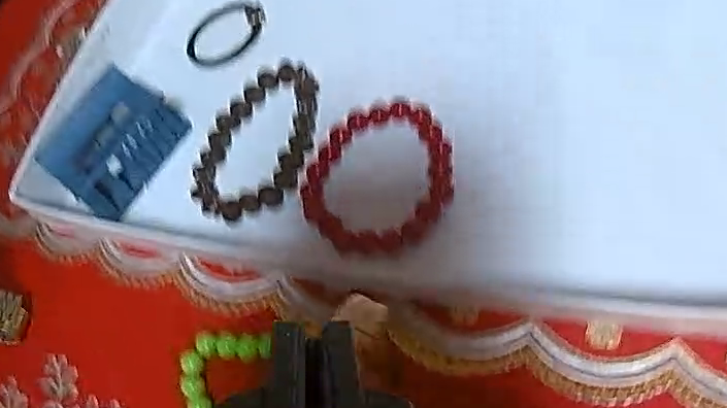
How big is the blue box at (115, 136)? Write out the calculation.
Real size ~ 6.4 cm
Edges: (71, 194), (153, 87)
Size in pixels = sqrt((153 - 71)**2 + (194 - 87)**2) = 135 px
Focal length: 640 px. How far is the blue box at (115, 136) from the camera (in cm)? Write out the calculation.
Distance = focal length * real size / size in pixels = 640 * 6.4 / 135 = 30.3 cm
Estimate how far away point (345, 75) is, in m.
0.29
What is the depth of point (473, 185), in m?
0.23
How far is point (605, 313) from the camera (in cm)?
17.9
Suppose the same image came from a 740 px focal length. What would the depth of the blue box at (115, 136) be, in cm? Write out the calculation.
Distance = focal length * real size / size in pixels = 740 * 6.4 / 135 = 35.1 cm
